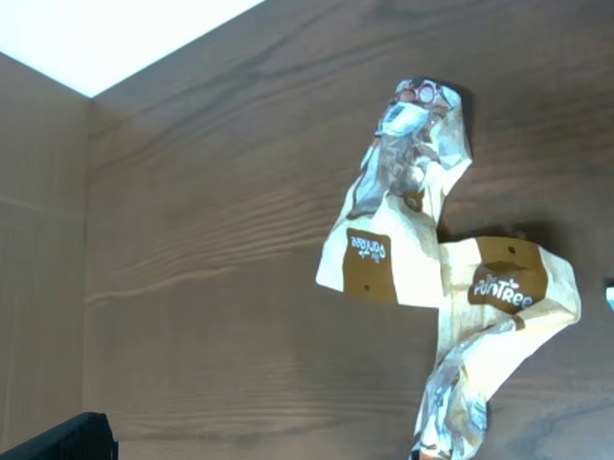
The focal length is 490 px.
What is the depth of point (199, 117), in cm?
65.8
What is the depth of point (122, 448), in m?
0.627
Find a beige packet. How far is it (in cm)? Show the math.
Pixel: (381, 252)
Edges: (377, 298), (422, 79)
Size in pixels = √((422 − 377)² + (298 − 79)²) = 224 px
True size ≈ 22.1 cm
Distance = focal length × true size ÷ size in pixels = 490 × 22.1 ÷ 224 = 48.3 cm
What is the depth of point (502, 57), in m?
0.463
